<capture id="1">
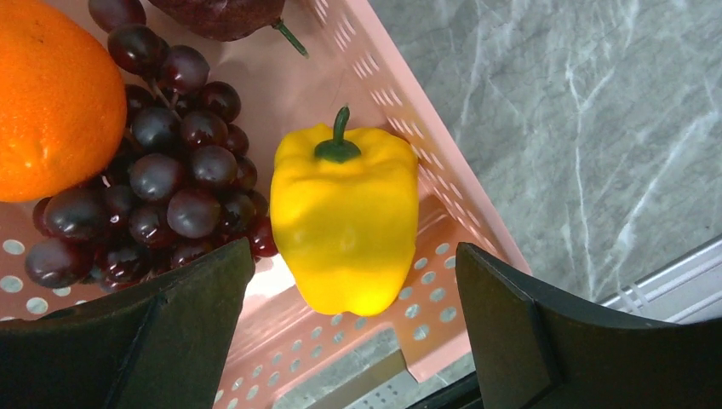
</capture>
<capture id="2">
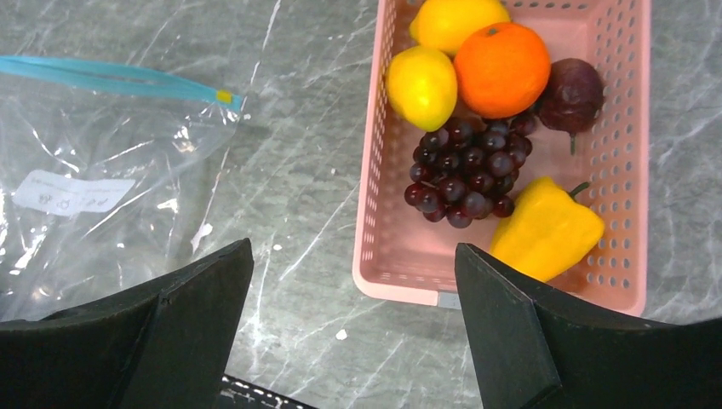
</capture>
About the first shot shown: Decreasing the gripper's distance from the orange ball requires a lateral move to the left.
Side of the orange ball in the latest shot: right.
